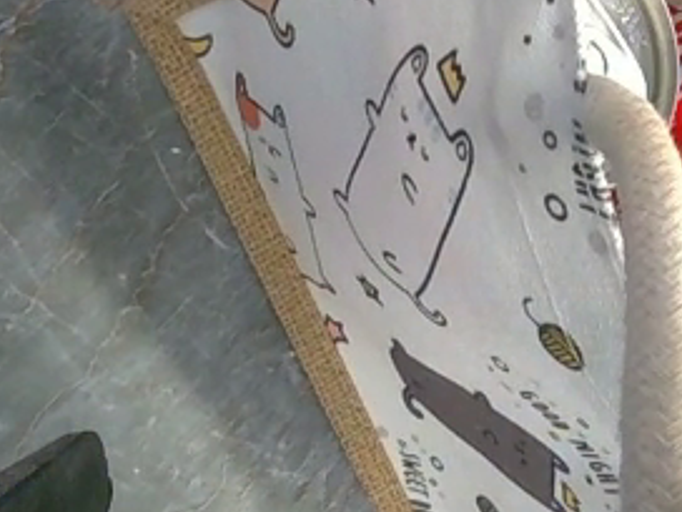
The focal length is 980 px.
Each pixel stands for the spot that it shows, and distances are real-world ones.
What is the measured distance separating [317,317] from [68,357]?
0.235 ft

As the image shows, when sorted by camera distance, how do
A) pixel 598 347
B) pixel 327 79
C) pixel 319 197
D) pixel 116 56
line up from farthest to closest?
pixel 116 56, pixel 319 197, pixel 327 79, pixel 598 347

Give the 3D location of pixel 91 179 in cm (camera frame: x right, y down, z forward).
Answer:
(-6.8, -2.0, 27.3)

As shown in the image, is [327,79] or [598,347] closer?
[598,347]

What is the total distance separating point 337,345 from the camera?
0.293 m

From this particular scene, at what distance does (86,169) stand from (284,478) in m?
0.110

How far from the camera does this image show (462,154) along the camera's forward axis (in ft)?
0.612

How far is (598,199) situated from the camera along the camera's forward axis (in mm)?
161

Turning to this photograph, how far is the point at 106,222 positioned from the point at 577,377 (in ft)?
0.468

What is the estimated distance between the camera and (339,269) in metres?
0.265

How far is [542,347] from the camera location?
0.198 meters

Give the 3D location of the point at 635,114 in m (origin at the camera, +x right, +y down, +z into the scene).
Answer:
(0.043, -0.020, 0.141)

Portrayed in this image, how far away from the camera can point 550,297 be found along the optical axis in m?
0.186

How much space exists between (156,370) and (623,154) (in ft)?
0.586

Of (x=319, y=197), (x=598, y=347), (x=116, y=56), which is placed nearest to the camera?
(x=598, y=347)

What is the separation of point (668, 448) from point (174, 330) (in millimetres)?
191

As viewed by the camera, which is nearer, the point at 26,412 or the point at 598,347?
the point at 598,347

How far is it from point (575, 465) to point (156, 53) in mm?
158

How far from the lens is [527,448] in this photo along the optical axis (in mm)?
229

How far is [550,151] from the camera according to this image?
6.47 inches

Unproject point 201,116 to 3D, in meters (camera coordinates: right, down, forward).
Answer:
(-0.039, -0.039, 0.281)

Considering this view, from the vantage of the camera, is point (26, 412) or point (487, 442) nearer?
point (487, 442)

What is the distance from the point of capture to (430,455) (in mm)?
278
